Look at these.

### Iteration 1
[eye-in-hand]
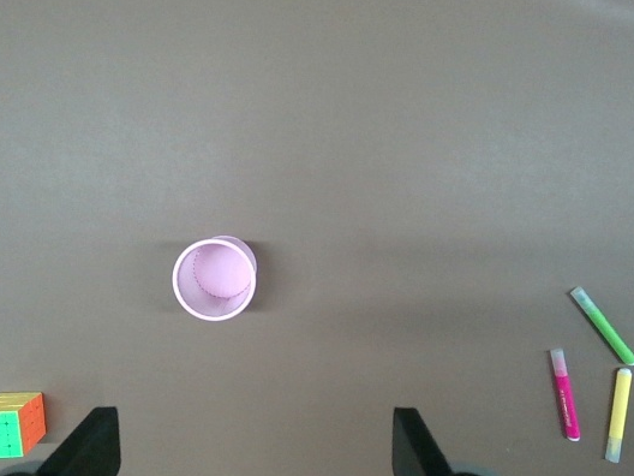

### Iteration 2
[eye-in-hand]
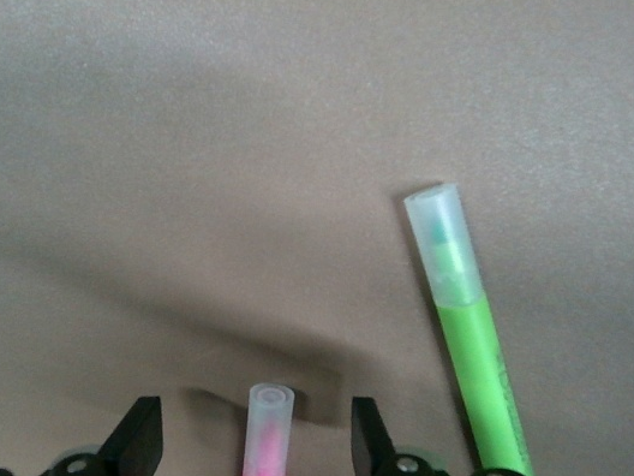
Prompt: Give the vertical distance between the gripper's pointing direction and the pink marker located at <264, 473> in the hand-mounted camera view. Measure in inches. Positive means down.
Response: 0.5

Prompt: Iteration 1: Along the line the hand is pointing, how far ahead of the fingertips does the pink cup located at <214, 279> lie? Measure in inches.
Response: 17.0

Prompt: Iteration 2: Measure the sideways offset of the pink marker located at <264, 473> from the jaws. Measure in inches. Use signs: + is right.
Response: 0.1

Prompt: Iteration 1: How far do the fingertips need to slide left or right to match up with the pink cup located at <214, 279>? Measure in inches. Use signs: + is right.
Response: -3.2

